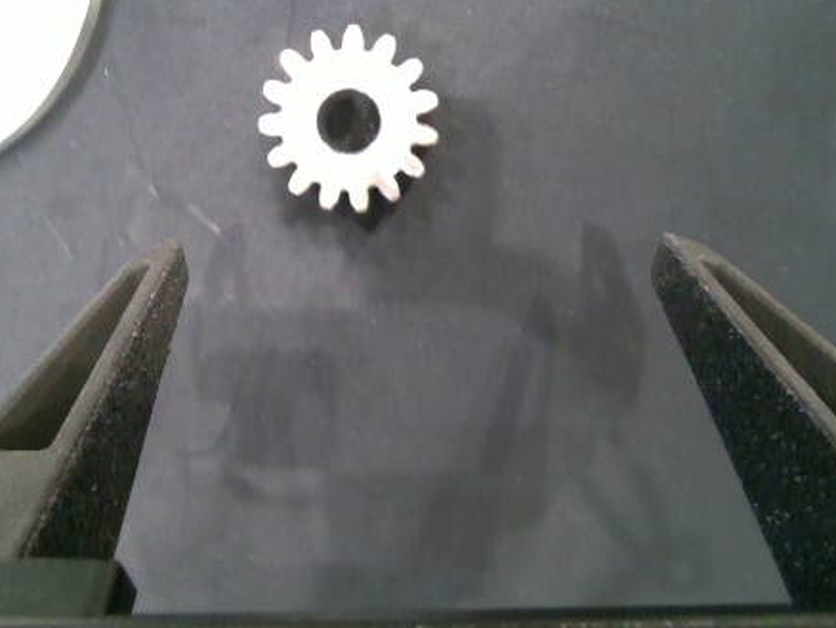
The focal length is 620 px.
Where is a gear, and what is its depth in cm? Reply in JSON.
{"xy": [346, 125], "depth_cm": 15.9}
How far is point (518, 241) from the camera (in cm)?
17.3
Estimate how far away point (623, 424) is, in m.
0.185
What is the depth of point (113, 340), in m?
0.095
